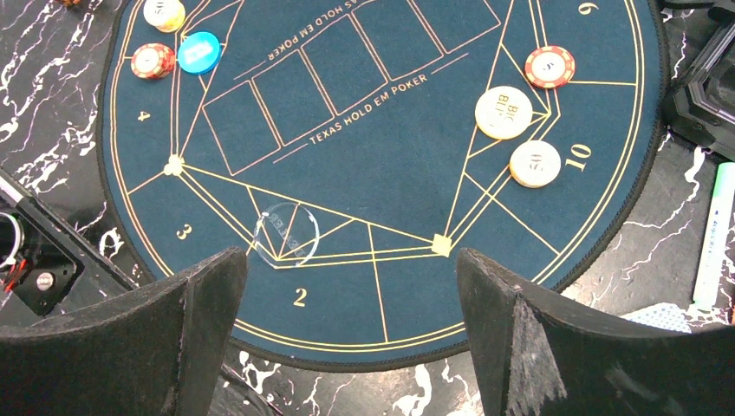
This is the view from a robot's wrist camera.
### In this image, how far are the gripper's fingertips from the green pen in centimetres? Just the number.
32.6

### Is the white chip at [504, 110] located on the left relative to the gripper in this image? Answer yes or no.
No

